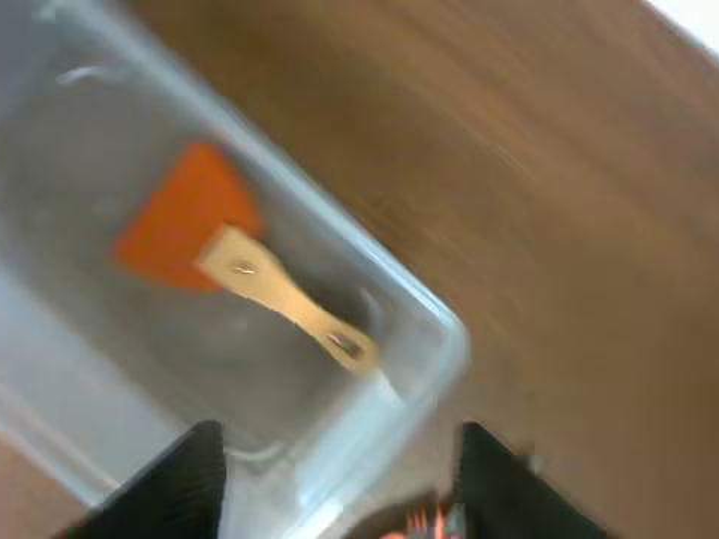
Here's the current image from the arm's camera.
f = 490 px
Along the viewing direction, how far away is the container near (42,330)?

32 centimetres

Compute the norm of the vector from the scraper near (187,225) to the container near (42,330).

12 centimetres

Find the depth of the scraper near (187,225).

32 centimetres

what depth is the surface at (312,313) at

32 centimetres

How far does the surface at (700,402) lie from the point of view of this shot?

35 centimetres

